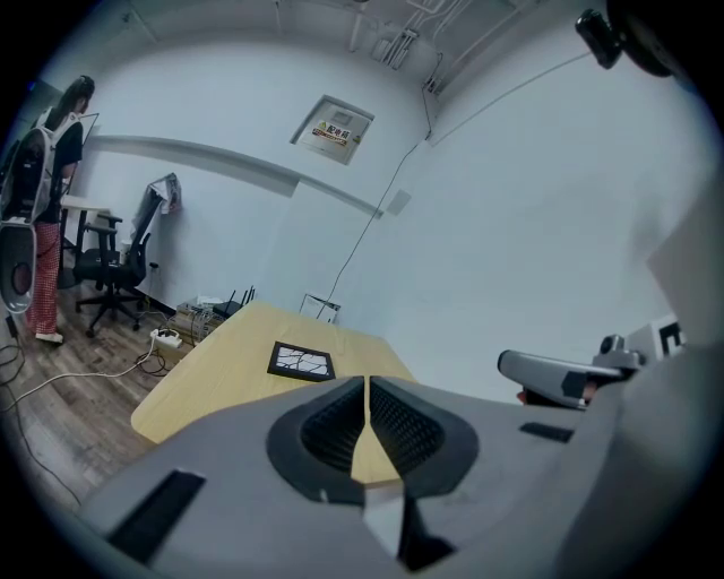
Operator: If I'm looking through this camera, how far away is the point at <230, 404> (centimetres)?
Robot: 18.0 cm
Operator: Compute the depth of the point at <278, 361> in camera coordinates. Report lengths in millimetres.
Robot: 322 mm
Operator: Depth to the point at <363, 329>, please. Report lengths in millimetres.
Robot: 1047 mm
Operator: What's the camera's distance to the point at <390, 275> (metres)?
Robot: 0.955 m
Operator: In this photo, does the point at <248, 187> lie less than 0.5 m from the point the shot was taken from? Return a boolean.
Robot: False
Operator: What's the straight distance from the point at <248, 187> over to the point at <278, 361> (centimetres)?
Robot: 129.8 cm
